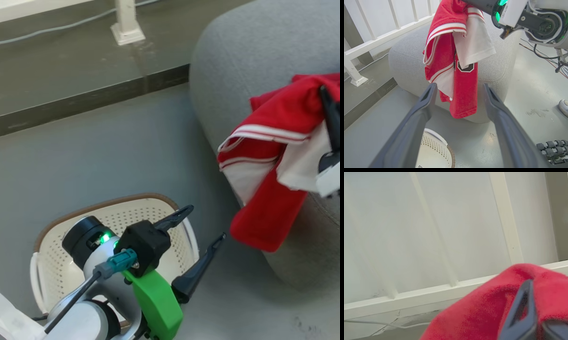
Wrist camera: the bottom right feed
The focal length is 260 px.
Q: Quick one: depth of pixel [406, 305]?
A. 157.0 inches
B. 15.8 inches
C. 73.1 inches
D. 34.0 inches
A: D
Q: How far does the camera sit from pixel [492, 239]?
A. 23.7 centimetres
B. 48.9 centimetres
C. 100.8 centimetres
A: C
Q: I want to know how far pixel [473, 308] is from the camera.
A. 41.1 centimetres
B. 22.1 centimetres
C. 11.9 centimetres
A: C
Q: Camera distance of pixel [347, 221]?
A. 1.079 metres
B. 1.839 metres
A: A
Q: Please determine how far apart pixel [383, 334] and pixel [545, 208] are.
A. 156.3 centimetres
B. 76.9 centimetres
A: B
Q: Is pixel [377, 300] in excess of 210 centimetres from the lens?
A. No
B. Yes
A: A
